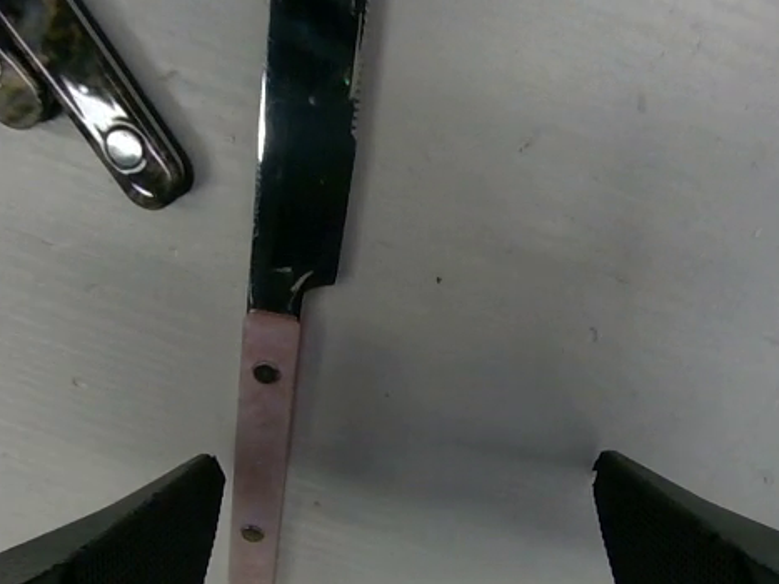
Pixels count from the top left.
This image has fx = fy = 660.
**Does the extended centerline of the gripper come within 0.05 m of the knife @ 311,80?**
no

